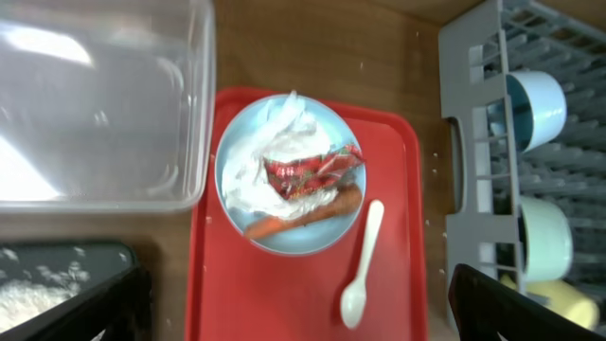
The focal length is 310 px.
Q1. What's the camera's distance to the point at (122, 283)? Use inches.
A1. It's roughly 3.2in from the lens.

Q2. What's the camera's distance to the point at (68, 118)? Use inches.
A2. It's roughly 11.5in from the lens.

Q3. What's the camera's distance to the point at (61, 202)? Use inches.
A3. It's roughly 11.0in from the lens.

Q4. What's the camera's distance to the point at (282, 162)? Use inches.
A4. It's roughly 12.8in from the lens.

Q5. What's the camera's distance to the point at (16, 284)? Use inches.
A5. It's roughly 10.3in from the lens.

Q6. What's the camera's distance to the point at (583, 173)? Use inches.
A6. It's roughly 21.1in from the lens.

